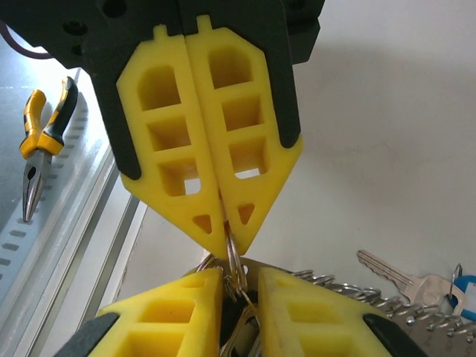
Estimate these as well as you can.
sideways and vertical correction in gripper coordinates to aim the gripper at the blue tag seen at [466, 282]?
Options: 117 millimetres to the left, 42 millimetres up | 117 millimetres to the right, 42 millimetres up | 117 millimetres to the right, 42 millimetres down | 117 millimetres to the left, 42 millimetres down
117 millimetres to the right, 42 millimetres down
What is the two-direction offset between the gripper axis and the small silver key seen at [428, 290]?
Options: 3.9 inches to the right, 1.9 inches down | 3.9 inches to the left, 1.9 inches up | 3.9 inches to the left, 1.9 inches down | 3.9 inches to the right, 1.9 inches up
3.9 inches to the right, 1.9 inches down
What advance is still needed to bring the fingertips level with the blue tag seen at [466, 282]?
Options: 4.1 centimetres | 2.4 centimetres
4.1 centimetres
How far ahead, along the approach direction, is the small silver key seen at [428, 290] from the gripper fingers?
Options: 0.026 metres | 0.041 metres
0.041 metres
